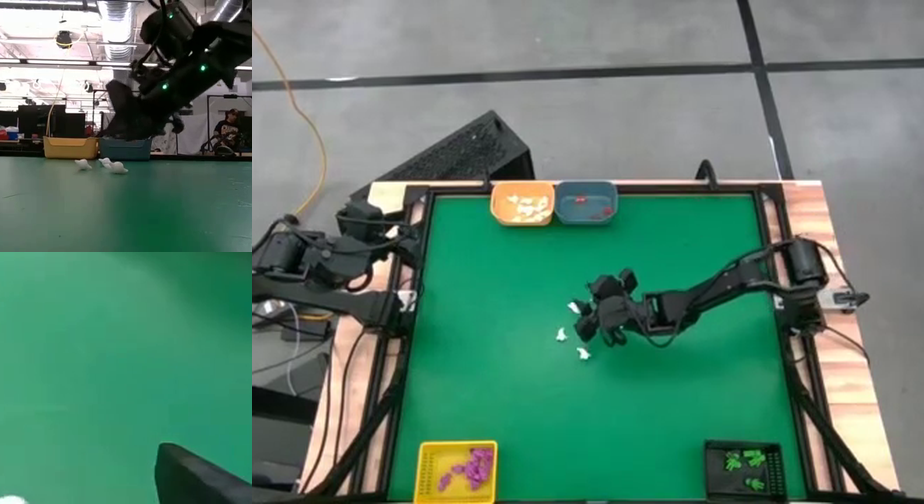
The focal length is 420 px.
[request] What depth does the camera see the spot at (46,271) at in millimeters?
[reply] 267
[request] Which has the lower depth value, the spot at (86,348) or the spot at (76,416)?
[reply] spot at (76,416)
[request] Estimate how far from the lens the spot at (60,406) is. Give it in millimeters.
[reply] 195
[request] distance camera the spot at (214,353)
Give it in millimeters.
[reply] 225
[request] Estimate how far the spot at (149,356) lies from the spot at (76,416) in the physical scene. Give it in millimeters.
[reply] 53
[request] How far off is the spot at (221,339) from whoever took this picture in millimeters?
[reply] 233
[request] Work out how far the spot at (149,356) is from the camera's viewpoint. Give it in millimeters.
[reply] 221
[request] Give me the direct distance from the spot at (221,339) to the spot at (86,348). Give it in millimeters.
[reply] 70
